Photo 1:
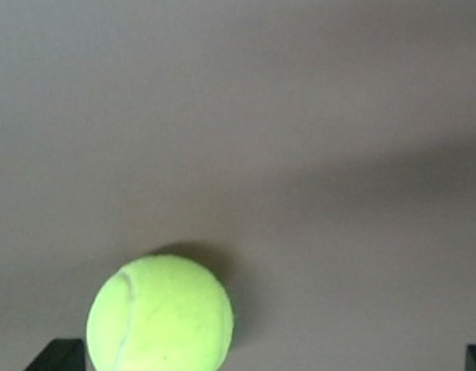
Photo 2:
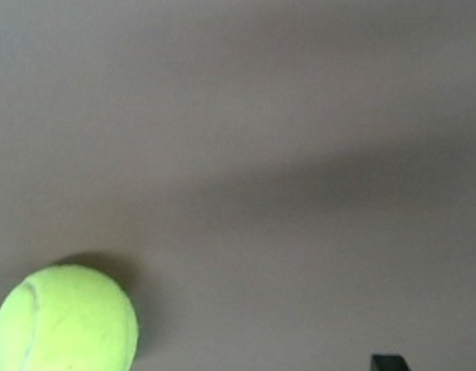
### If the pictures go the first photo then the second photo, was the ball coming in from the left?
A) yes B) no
B

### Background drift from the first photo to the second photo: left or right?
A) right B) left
B

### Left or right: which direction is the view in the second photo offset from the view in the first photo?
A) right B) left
A

